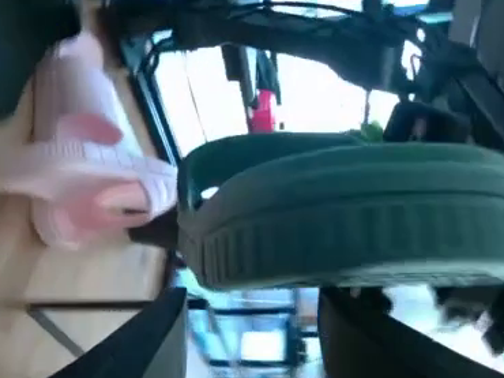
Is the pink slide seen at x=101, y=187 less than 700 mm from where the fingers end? yes
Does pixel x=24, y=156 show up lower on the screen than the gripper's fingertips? no
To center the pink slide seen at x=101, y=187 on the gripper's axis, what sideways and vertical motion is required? 117 mm to the left; 57 mm down
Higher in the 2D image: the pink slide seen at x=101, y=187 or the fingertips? the pink slide seen at x=101, y=187
